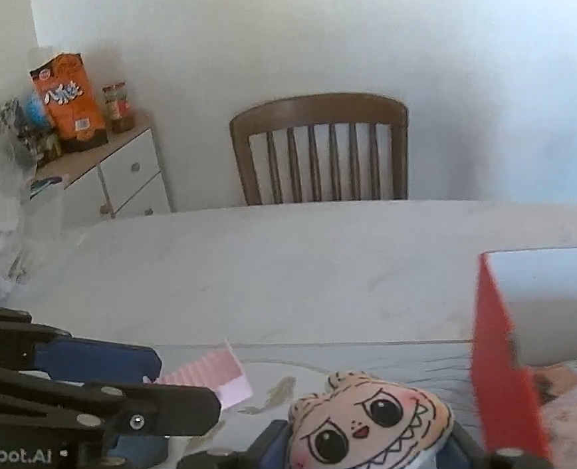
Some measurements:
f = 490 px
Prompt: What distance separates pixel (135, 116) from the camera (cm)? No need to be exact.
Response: 134 centimeters from the camera.

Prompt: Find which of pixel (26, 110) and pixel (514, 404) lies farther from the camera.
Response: Pixel (26, 110) lies farther out.

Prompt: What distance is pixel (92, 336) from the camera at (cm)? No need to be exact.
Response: That's 50 centimeters.

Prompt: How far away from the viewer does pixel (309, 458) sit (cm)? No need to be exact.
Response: It's 12 centimeters away.

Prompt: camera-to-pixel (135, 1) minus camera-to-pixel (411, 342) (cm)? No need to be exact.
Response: That's about 80 centimeters.

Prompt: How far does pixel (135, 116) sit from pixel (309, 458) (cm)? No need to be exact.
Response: I'd say 136 centimeters.

